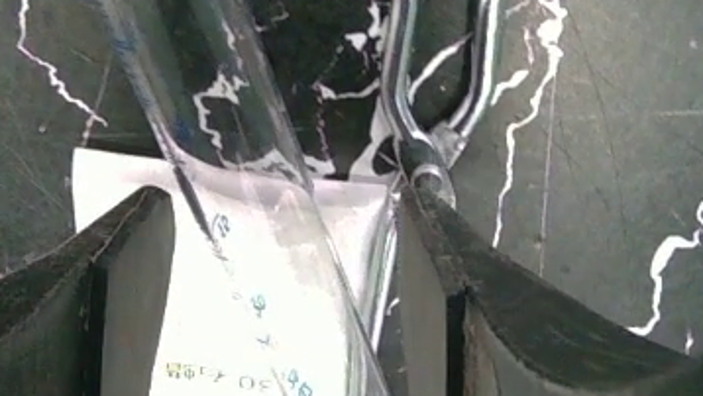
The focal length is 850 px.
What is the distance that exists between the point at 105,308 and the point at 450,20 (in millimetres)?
77

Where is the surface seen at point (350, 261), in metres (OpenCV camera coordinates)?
(0.000, 0.012, 0.174)

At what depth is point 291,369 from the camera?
0.177 m

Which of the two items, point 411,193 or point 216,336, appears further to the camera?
point 216,336

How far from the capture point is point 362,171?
0.162 meters

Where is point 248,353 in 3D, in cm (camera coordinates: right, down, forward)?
(-2.2, 3.3, 18.6)

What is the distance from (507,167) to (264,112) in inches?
1.84

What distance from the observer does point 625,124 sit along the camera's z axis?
0.155 metres

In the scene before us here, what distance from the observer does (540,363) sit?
7.1 cm

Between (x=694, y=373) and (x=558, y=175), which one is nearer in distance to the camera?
(x=694, y=373)

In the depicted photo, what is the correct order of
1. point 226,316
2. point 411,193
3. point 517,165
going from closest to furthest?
1. point 411,193
2. point 517,165
3. point 226,316

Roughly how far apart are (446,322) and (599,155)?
0.080 meters

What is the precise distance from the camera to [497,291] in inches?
3.74

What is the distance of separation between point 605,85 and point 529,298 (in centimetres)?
6.9

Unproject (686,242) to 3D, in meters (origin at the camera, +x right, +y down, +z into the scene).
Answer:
(0.065, 0.008, 0.169)

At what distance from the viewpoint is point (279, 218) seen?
15.8 centimetres

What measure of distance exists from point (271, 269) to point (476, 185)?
0.042m

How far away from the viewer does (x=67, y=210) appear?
0.555 feet

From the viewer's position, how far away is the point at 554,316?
0.088 m

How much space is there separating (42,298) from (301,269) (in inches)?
2.97

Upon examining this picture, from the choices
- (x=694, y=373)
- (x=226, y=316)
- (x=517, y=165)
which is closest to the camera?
(x=694, y=373)

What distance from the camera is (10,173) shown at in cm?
16.4
